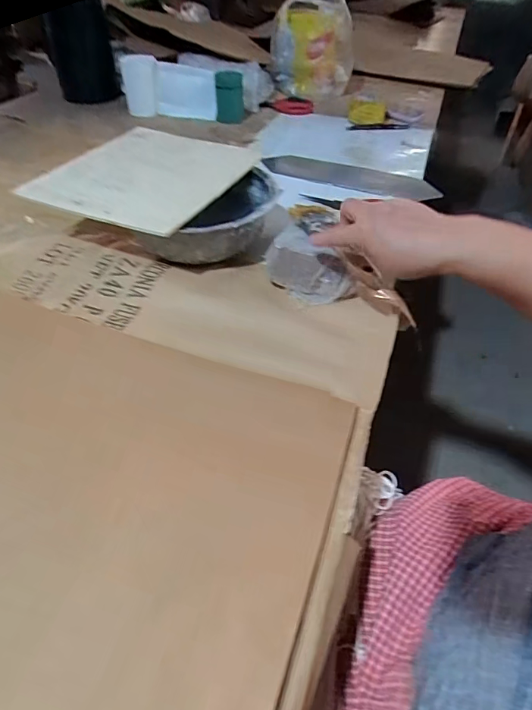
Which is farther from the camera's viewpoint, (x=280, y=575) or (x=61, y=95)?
(x=61, y=95)

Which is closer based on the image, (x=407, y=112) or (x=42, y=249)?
(x=42, y=249)

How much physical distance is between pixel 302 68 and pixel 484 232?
3.721 feet

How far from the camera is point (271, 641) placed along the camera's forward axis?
0.905 feet

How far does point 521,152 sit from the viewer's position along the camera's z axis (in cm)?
232.4

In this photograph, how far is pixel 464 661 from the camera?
256 mm

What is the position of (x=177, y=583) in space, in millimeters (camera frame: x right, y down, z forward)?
(-62, 161, 298)

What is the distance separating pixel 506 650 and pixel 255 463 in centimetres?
21.0

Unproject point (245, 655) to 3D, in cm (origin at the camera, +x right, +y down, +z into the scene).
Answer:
(-1.3, 19.1, 26.9)

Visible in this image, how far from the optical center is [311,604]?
298mm

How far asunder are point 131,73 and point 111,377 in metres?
0.966

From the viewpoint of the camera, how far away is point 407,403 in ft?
4.070

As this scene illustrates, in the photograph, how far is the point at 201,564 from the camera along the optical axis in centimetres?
30.9

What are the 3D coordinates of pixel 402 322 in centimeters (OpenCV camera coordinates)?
(16.6, -3.9, 51.1)

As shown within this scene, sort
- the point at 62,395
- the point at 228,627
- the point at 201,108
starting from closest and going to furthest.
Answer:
1. the point at 228,627
2. the point at 62,395
3. the point at 201,108

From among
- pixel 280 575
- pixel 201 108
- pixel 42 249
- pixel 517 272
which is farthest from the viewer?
pixel 201 108

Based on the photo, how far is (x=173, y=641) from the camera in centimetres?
27.2

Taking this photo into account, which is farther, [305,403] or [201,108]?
[201,108]

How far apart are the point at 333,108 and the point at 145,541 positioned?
1.365 m

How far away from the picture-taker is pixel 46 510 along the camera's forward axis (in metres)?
0.338

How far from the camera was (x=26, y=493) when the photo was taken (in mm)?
348

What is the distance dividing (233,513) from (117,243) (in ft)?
1.498

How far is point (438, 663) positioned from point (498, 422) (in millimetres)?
1125
